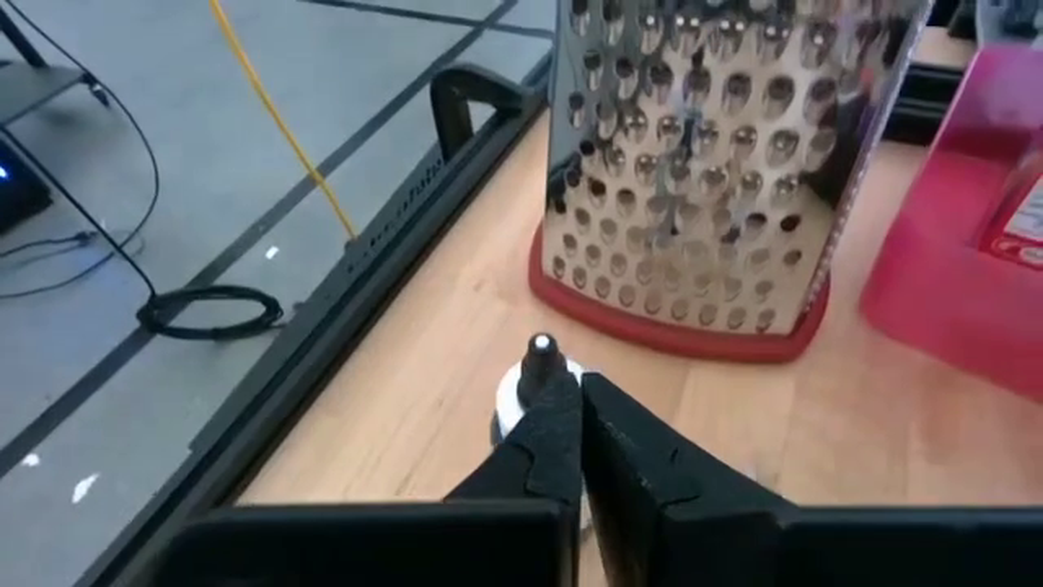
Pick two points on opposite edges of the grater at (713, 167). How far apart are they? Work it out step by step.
Actual size ≈ 11.7 cm
Endpoints: (548, 148), (857, 184)
Size in the image = √((857 − 548)² + (184 − 148)²) = 311 px
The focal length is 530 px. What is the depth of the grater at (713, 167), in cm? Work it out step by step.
Distance = focal length × actual size / size in the image = 530 × 11.7 / 311 = 19.9 cm
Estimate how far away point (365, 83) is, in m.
2.08
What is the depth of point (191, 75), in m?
2.25
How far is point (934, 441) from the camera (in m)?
0.22
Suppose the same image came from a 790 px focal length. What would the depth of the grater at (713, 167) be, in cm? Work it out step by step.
Distance = focal length × actual size / size in the image = 790 × 11.7 / 311 = 29.7 cm
